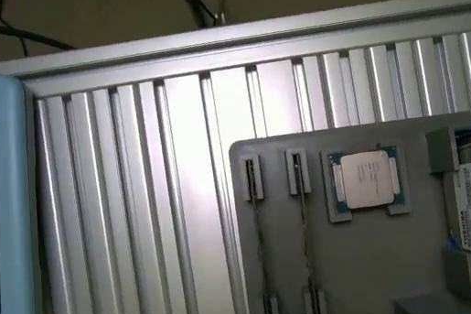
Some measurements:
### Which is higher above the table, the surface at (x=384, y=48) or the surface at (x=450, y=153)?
surface at (x=450, y=153)

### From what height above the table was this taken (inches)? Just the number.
12

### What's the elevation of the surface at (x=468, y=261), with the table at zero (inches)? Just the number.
2

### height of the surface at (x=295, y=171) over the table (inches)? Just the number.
1

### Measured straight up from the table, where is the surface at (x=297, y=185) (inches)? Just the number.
1

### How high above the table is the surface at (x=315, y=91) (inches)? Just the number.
0

